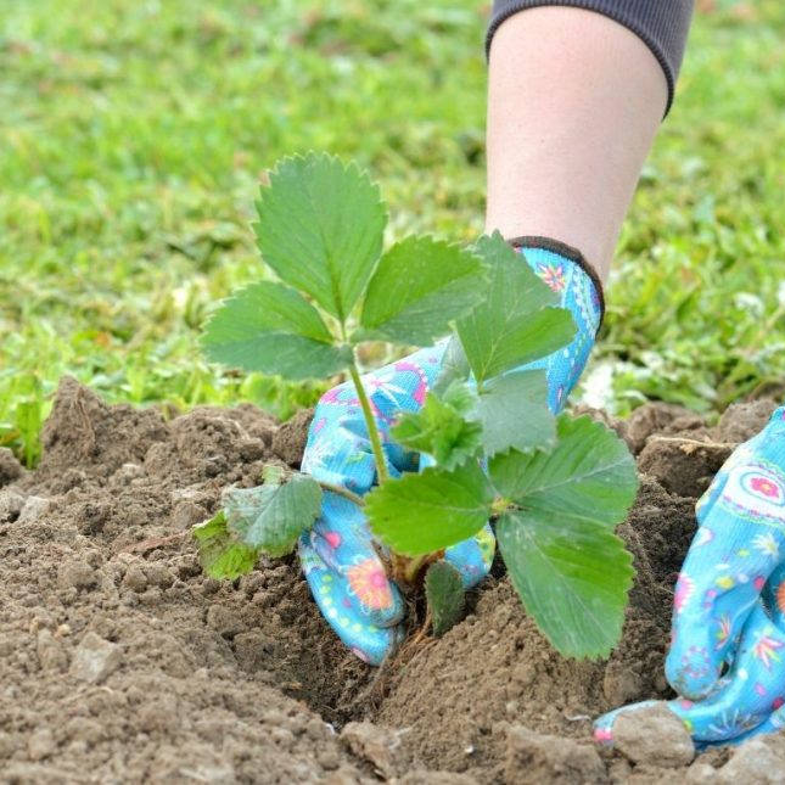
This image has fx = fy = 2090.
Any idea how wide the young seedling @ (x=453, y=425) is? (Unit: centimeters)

16.9 cm

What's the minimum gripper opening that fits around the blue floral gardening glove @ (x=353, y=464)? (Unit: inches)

3.7 in

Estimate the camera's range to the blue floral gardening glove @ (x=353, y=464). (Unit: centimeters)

91.3 cm

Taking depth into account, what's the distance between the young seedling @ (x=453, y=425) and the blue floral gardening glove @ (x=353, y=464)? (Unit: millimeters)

122 mm

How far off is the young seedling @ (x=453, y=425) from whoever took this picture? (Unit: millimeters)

802 mm

